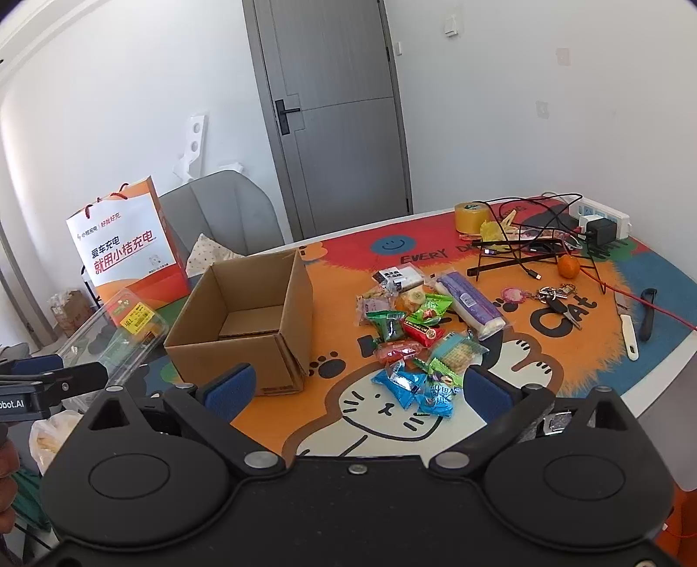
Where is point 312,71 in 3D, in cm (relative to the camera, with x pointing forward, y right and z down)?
(171.6, -28.9, -136.0)

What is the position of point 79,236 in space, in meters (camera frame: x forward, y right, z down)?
(0.471, -0.561, -0.103)

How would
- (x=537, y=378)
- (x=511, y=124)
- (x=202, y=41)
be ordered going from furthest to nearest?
(x=202, y=41) > (x=511, y=124) > (x=537, y=378)

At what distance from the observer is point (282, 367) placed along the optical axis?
35.4 centimetres

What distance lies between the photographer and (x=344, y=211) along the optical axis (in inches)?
88.81

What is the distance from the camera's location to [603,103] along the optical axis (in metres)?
0.53

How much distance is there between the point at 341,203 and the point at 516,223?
5.431ft

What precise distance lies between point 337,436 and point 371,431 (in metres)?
0.04

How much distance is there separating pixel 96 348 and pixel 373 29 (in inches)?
87.49

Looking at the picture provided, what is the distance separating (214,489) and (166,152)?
2.28 metres

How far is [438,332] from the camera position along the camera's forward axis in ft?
1.38

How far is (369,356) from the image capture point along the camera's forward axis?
0.43 m

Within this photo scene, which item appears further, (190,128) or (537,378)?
(190,128)

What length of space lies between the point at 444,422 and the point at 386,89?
6.960 ft

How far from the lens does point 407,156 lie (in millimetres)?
2130

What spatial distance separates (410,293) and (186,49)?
2119 millimetres

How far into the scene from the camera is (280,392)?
0.39 m

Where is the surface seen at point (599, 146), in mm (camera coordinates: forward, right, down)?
(611, 625, -365)

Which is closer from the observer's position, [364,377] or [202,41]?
[364,377]

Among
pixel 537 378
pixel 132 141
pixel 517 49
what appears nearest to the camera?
pixel 537 378

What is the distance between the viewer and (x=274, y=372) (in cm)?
35.7

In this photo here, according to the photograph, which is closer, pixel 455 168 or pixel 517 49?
pixel 517 49

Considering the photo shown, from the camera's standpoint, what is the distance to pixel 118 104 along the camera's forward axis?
145.2 cm
